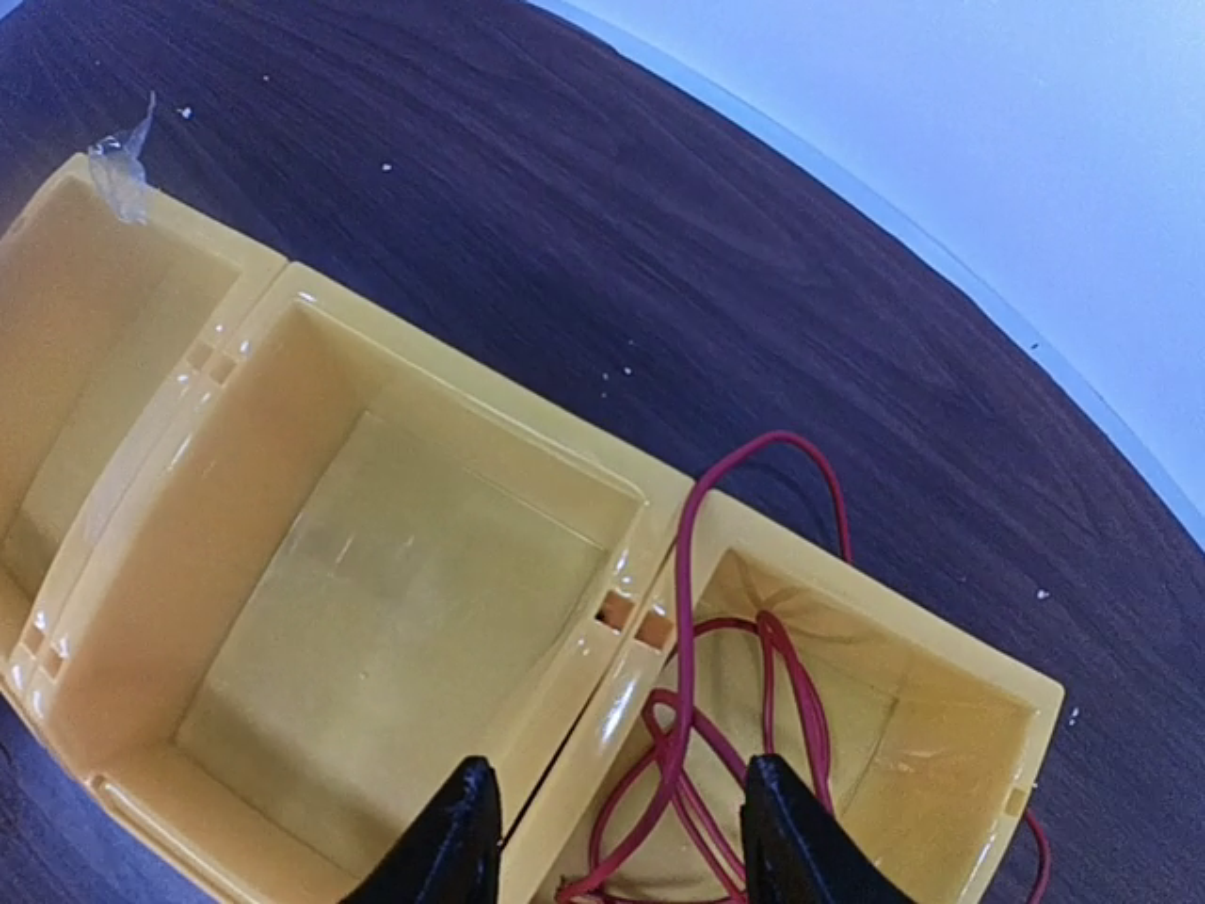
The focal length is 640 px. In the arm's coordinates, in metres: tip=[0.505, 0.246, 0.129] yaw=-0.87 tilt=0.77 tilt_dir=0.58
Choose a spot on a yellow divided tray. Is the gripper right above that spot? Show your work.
Yellow divided tray: pixel (315, 565)
Where the gripper would land: (603, 762)
Gap right in the picture ≈ -0.092 m
Gap up in the picture ≈ 0.053 m
Picture right, in the arm's axes = (cos(yaw), sin(yaw)) = (cos(-0.87), sin(-0.87)) = (0.645, -0.764)
Picture up, in the arm's axes = (-sin(yaw), cos(yaw)) = (0.764, 0.645)
Move = gap right × picture right + gap up × picture up = -0.092 × (0.645, -0.764) + 0.053 × (0.764, 0.645) = (-0.019, 0.104) m
Goal = tip + move = (0.505, 0.246) + (-0.019, 0.104) = (0.486, 0.350) m
Length of the move = √((-0.019)² + 0.104²) = 0.106 m
Lined up (within 0.02 m)? 0.106 ≥ 0.02, so no
